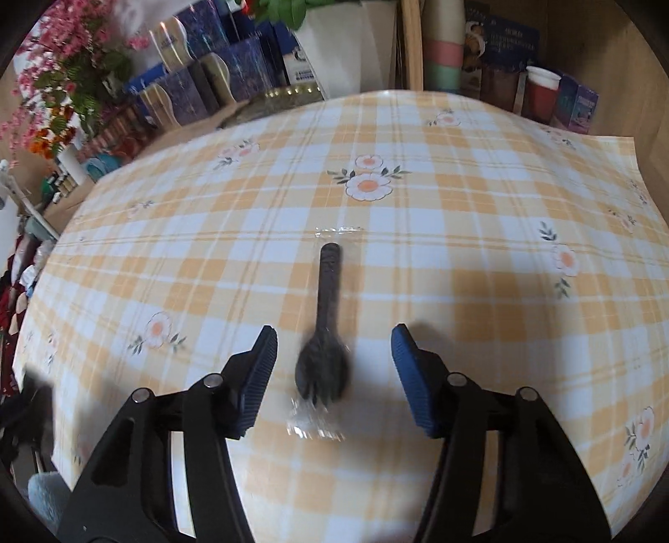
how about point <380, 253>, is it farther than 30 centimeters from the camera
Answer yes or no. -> no
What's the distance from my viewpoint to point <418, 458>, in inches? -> around 3.8 inches
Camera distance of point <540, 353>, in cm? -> around 11.2 centimeters
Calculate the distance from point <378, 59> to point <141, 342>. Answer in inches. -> around 17.8 inches
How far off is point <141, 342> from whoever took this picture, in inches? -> around 6.2 inches
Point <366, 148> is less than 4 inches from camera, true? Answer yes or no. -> no
